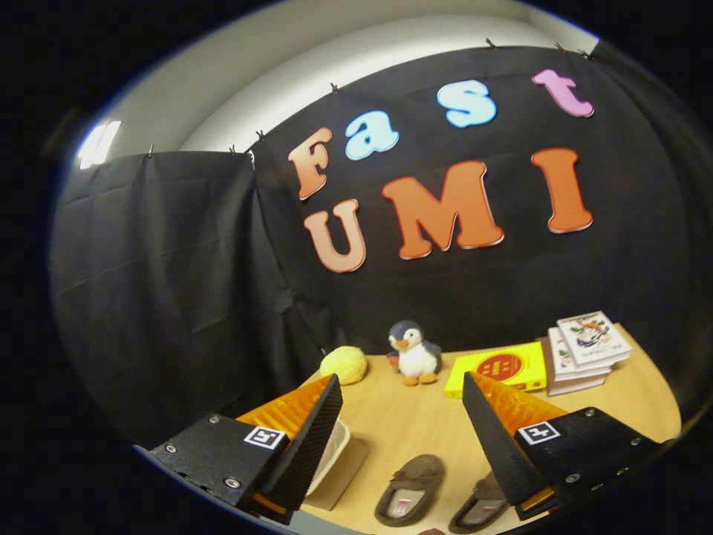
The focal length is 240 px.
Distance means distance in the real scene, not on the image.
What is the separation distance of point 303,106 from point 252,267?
1.05m

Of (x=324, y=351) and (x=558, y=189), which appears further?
(x=324, y=351)

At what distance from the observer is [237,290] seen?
110.8cm

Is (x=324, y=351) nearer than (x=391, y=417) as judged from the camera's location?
No

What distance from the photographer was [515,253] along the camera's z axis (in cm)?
65.6

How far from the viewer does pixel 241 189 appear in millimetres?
1239

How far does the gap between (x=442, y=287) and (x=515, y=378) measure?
47.2cm

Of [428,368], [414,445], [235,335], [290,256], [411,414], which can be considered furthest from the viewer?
[290,256]

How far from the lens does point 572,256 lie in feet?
1.77

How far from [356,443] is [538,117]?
1.24 metres

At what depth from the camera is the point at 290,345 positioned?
124.1 cm

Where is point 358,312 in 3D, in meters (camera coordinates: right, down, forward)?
(0.005, 0.235, 1.099)

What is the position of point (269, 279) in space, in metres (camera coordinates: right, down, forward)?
(-0.467, 0.070, 1.251)

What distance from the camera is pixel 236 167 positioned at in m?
1.24

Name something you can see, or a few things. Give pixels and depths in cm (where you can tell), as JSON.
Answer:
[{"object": "pale storage box", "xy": [333, 458]}, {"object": "yellow ball", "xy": [344, 364], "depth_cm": 74.6}, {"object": "table", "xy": [399, 424], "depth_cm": 47.5}, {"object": "plush penguin", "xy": [414, 352], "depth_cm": 65.1}, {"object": "yellow book", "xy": [500, 368], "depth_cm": 47.6}]

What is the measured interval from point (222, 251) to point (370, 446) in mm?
1114

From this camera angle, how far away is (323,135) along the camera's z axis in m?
0.98

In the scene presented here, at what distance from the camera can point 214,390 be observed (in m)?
0.82
